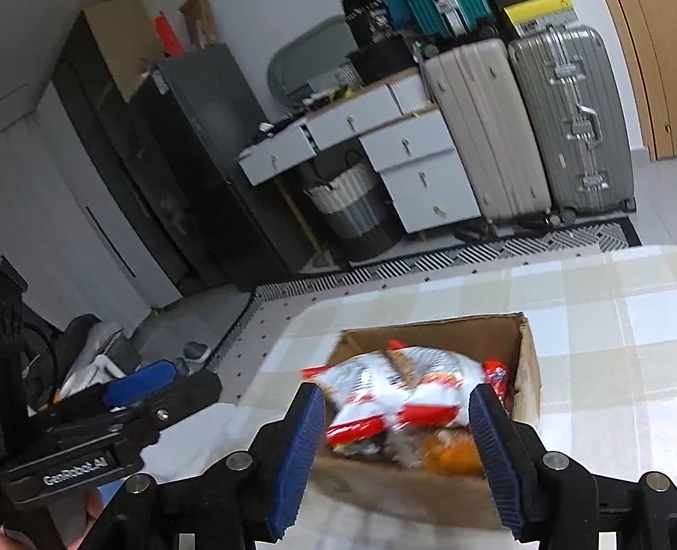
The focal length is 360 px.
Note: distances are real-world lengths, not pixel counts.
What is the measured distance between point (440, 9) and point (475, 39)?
19.0 centimetres

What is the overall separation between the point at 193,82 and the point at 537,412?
7.392ft

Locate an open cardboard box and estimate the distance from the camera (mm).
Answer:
(415, 493), 216 mm

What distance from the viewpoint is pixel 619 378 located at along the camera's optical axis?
0.824 feet

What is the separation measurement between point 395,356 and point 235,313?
2128mm

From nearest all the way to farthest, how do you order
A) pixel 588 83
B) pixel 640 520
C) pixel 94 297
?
pixel 640 520
pixel 588 83
pixel 94 297

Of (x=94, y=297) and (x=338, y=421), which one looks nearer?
(x=338, y=421)

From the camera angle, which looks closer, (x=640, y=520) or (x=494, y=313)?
(x=640, y=520)

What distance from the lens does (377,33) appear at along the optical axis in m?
1.324

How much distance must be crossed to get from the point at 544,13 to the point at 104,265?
12.067 ft

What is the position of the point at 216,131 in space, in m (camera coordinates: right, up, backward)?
(-0.731, 0.835, -1.925)

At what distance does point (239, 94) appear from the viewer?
82.48 inches

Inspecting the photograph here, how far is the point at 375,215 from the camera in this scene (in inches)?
74.04

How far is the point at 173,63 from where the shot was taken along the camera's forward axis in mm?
1678

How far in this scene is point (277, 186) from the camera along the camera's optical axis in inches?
84.37

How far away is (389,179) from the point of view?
5.390ft

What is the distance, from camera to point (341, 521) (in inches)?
11.69

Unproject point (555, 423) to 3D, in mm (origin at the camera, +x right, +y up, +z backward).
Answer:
(189, -130, -258)
